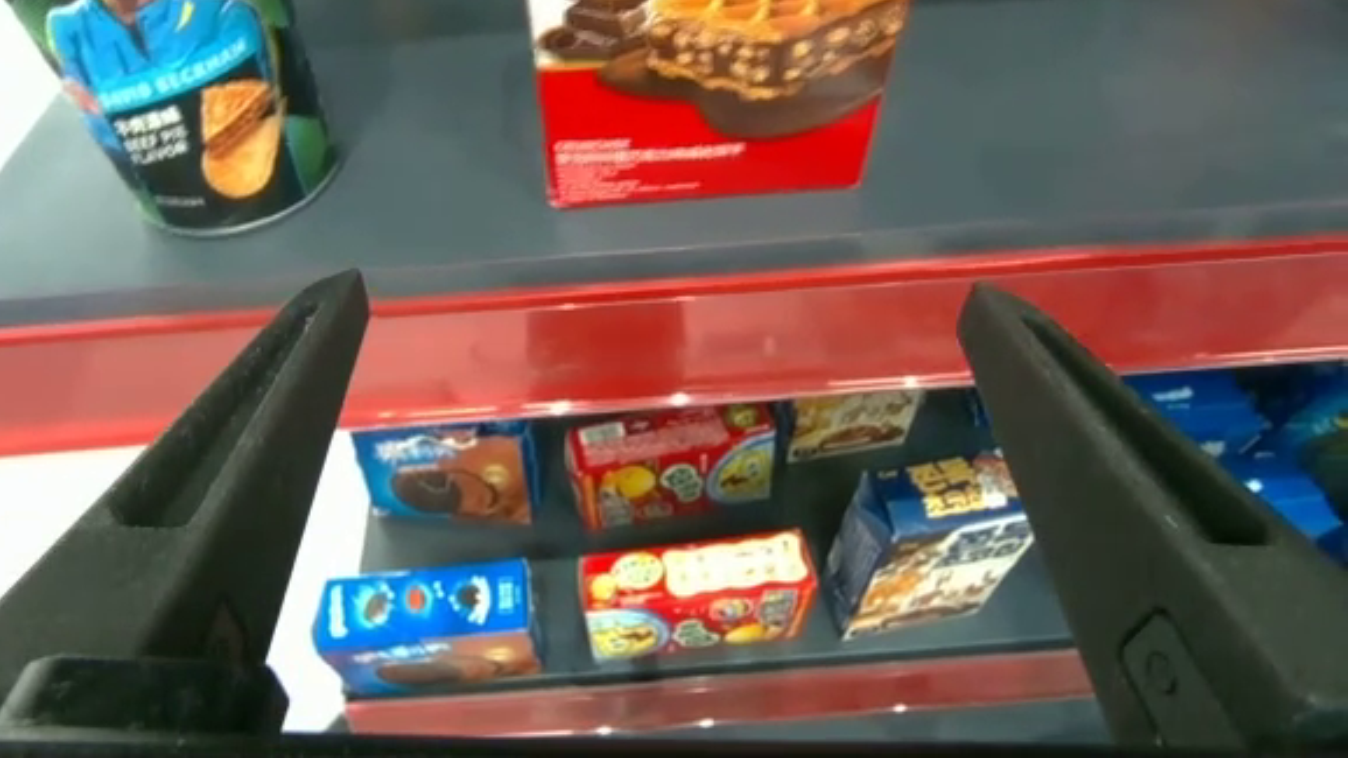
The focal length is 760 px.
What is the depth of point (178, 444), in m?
0.087
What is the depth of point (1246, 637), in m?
0.069
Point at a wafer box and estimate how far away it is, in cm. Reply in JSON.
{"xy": [719, 24], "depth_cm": 18.6}
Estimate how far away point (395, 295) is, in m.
0.218
